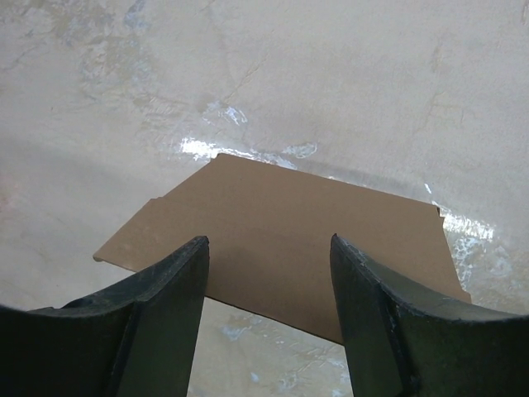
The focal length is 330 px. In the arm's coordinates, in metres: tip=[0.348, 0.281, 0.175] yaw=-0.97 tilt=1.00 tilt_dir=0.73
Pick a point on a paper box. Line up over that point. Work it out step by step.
Paper box: at (269, 218)
Spot straight below the gripper: (282, 241)
Gap right in the picture ~ -0.013 m
Gap up in the picture ~ 0.015 m
Picture right, in the arm's axes = (cos(yaw), sin(yaw)) = (cos(-0.97), sin(-0.97)) = (0.565, -0.825)
Picture up, in the arm's axes = (-sin(yaw), cos(yaw)) = (0.825, 0.565)
Move = gap right * picture right + gap up * picture up = -0.013 * (0.565, -0.825) + 0.015 * (0.825, 0.565) = (0.005, 0.019) m
Target = tip + move = (0.348, 0.281) + (0.005, 0.019) = (0.353, 0.300) m
Length of the move = sqrt(0.005**2 + 0.019**2) = 0.01965 m
Already lined up (within 0.02 m)? 0.01965 < 0.02, so yes
